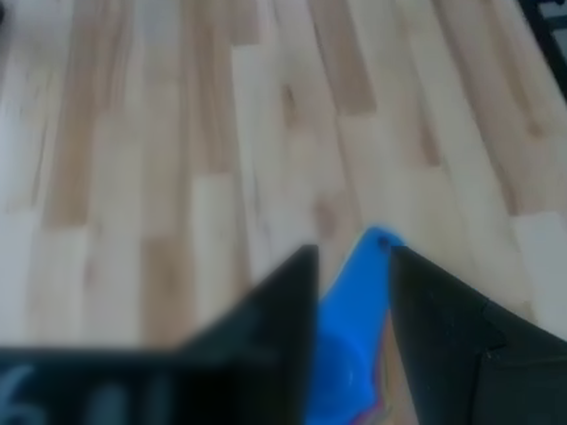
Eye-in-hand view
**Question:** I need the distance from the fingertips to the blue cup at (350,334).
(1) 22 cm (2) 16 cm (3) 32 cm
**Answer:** 2

